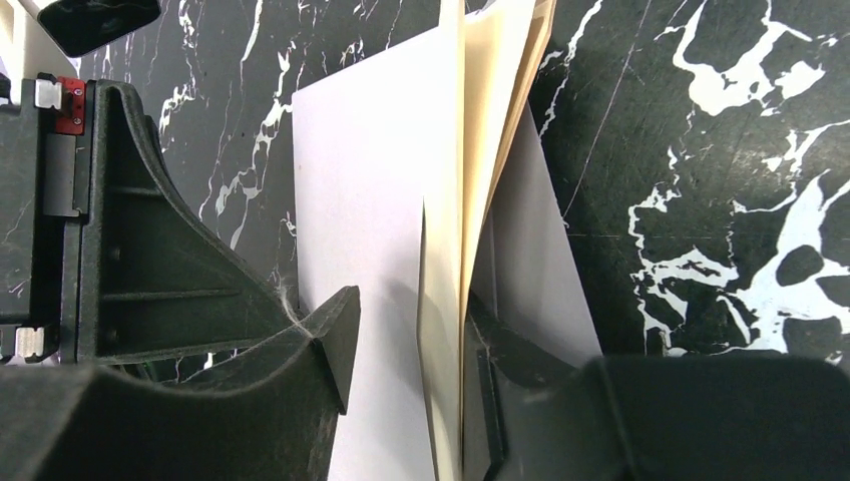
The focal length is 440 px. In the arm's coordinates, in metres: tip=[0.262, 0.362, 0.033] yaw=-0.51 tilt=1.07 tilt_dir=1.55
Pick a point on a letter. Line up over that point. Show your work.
Letter: pixel (496, 80)
Spot straight below the gripper: (418, 294)
Offset right in the picture ≈ 0.043 m
Offset up in the picture ≈ 0.061 m
Picture right, in the arm's axes = (cos(yaw), sin(yaw)) = (cos(-0.51), sin(-0.51)) = (0.873, -0.488)
Picture up, in the arm's axes = (-sin(yaw), cos(yaw)) = (0.488, 0.873)
Move = offset right · picture right + offset up · picture up = 0.043 · (0.873, -0.488) + 0.061 · (0.488, 0.873) = (0.067, 0.032) m
Goal = tip + move = (0.262, 0.362) + (0.067, 0.032) = (0.329, 0.394) m
Distance to move = √(0.067² + 0.032²) = 0.074 m
Lined up before moving (within 0.02 m)? 0.074 ≥ 0.02, so no
